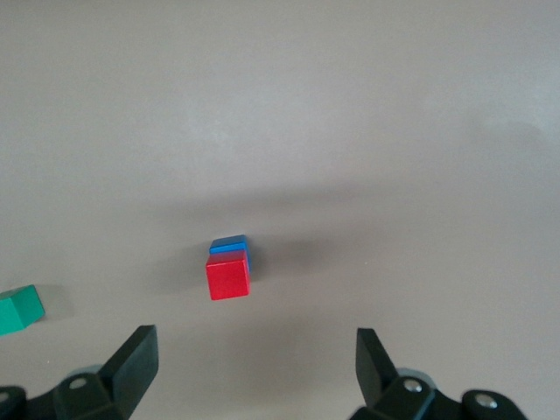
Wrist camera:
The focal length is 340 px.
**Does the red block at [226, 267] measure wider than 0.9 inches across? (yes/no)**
Yes

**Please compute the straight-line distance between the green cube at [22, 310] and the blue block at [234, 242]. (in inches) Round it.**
12 inches

